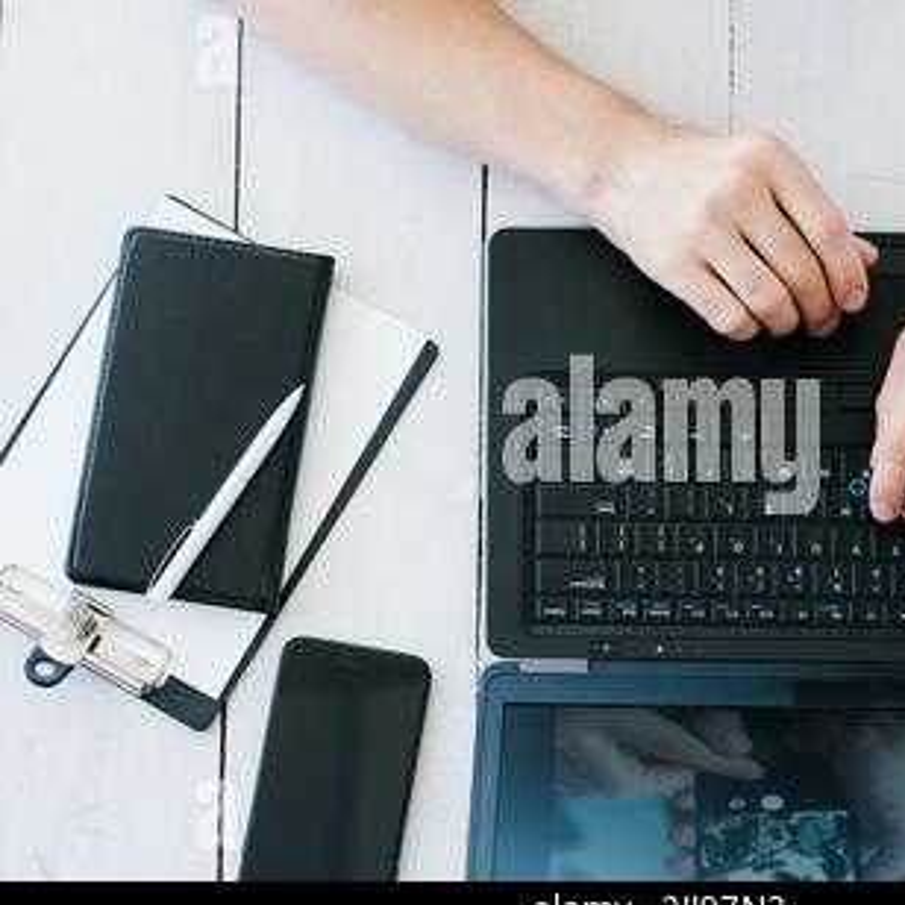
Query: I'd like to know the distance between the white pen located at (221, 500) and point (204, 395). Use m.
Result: 0.05 m
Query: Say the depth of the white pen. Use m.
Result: 1.20 m
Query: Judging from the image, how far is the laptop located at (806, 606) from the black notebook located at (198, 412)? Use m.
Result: 0.32 m
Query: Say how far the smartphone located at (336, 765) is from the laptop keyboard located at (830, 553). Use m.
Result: 0.27 m
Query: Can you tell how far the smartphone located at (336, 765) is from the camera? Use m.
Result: 1.21 m
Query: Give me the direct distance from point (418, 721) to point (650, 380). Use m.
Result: 0.21 m
